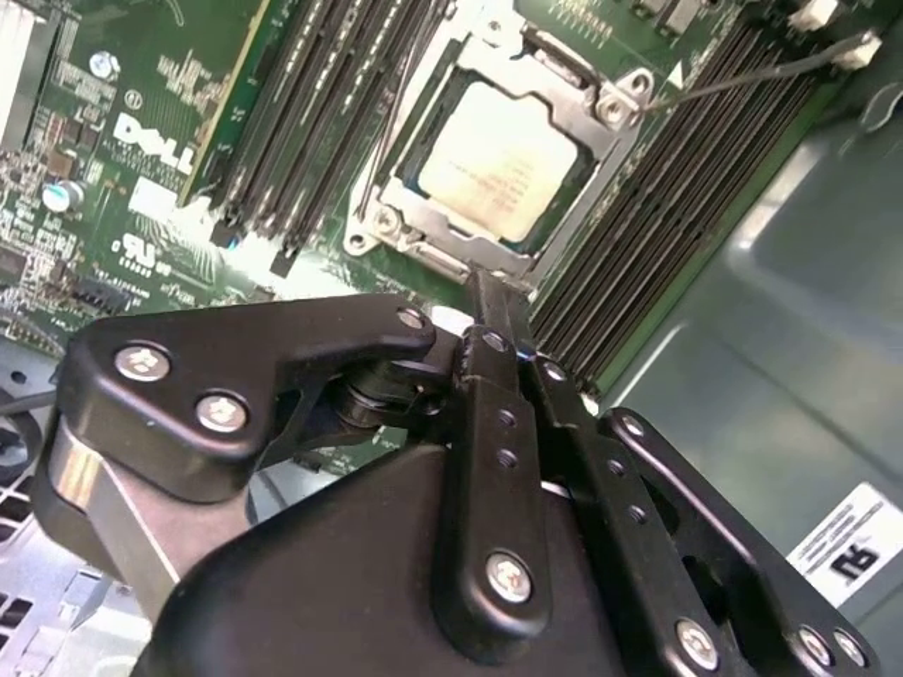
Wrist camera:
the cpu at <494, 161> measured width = 0.04 meters.
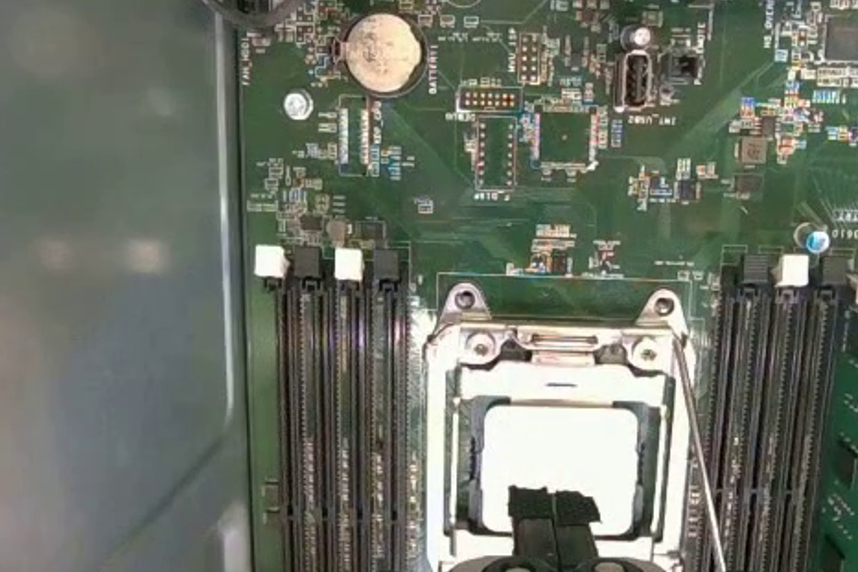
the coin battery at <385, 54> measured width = 0.02 meters.
